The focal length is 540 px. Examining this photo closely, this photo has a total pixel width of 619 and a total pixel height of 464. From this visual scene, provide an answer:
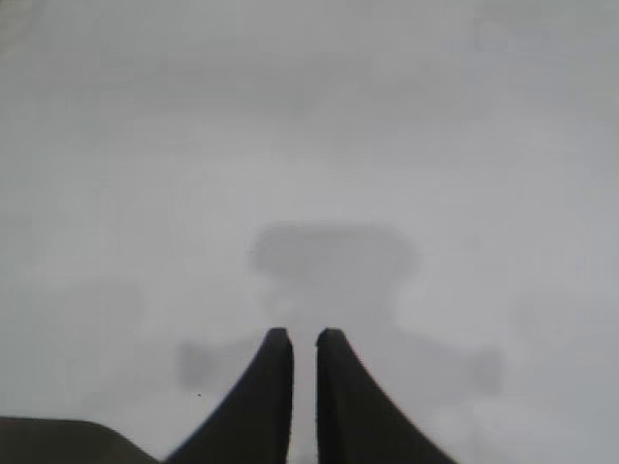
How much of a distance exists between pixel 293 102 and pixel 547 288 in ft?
0.54

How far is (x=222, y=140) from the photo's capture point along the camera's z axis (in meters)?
0.29

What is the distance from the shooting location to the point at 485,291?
28.2 cm

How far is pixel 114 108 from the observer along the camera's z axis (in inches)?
11.73

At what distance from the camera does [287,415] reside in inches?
3.89

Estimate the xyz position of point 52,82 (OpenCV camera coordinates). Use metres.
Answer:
(-0.141, -0.082, 0.301)

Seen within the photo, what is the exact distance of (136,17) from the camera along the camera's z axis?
0.30 meters

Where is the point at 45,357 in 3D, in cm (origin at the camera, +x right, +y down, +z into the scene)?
(-14.1, 6.7, 29.2)

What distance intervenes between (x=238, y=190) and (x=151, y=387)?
113 mm

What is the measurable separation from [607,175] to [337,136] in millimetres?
140

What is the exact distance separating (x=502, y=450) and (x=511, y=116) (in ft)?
0.56

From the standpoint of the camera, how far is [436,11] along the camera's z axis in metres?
0.29

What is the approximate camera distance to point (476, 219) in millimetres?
285

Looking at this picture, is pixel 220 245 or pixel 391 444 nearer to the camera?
pixel 391 444

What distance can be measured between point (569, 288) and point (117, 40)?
10.76 inches

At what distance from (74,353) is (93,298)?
1.18 inches

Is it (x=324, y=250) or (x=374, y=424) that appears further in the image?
(x=324, y=250)

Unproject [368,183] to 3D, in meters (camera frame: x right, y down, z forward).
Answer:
(0.032, -0.026, 0.289)

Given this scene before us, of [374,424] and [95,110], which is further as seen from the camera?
[95,110]

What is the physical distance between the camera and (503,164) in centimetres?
28.5

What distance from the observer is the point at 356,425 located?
8.2 centimetres
